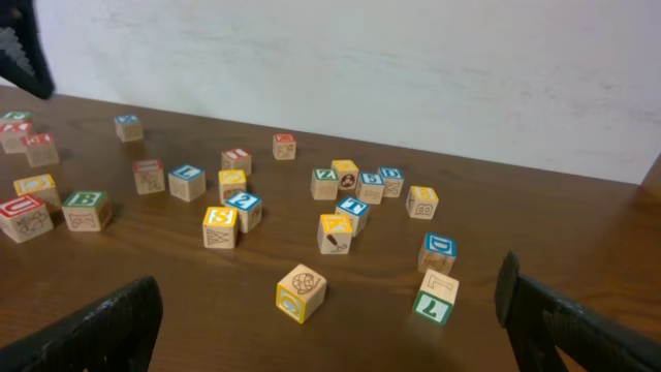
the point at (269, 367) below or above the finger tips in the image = Below.
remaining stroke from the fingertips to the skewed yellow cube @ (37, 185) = 9.1 inches.
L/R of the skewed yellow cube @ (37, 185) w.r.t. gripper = Left.
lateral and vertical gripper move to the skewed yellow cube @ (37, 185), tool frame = Left by 11.6 inches and down by 2.7 inches.
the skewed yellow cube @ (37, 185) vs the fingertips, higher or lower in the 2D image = Higher.
